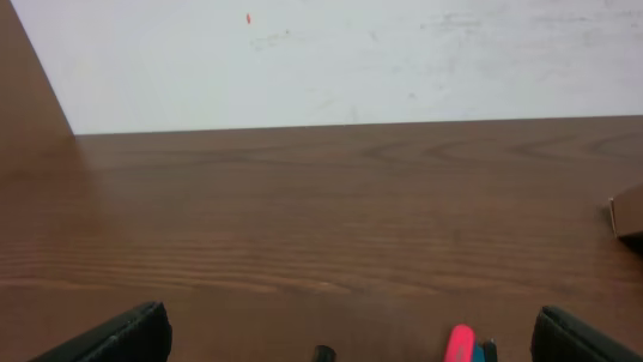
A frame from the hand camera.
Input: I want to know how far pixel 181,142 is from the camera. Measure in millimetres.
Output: Approximately 617 millimeters.
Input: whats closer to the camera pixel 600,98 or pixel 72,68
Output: Pixel 600,98.
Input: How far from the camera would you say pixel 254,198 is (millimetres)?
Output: Approximately 458 millimeters.
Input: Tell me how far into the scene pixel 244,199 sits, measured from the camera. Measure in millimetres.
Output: Approximately 458 millimeters.
